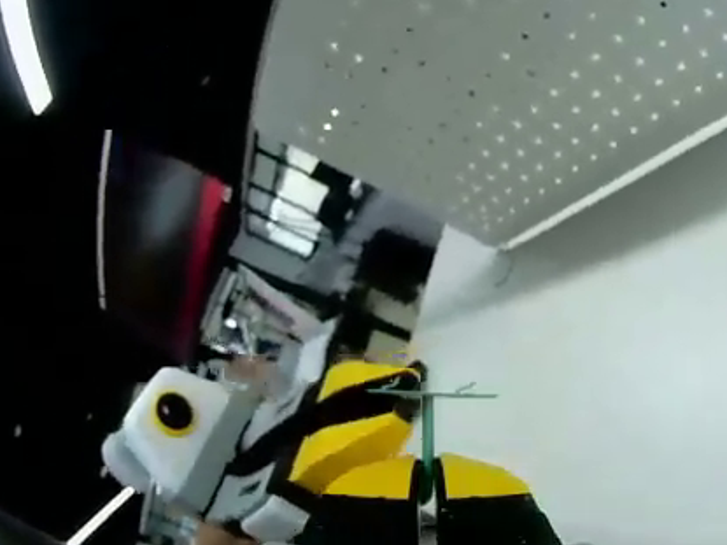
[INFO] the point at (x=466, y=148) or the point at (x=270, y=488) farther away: The point at (x=466, y=148)
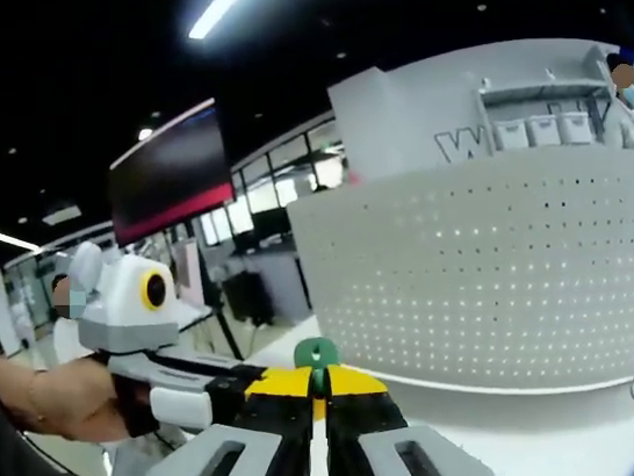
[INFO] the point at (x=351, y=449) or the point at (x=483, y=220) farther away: The point at (x=483, y=220)
